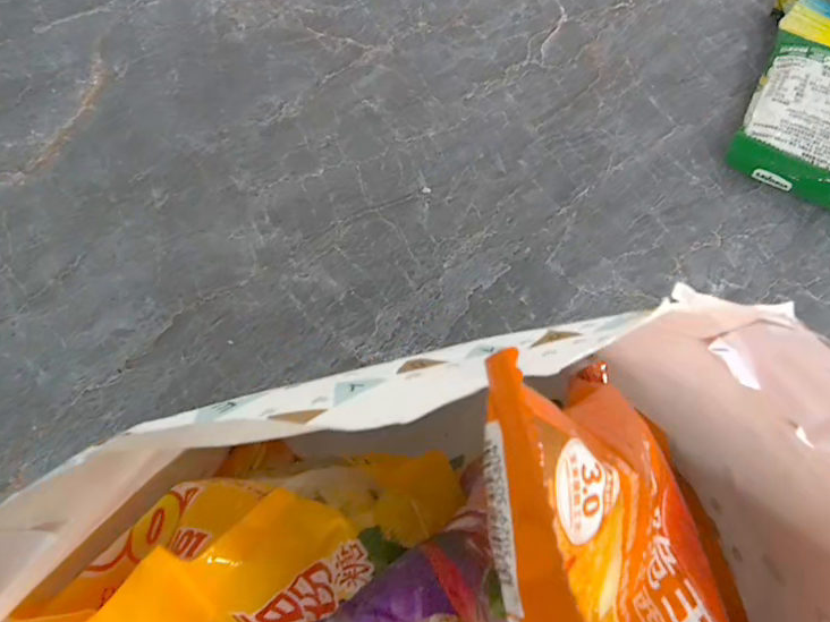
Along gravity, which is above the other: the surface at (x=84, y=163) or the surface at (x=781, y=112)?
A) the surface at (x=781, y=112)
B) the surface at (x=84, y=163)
A
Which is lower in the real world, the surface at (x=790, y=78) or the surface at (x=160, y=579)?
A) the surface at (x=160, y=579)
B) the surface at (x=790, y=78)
B
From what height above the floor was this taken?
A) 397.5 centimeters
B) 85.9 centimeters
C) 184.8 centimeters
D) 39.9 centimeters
D
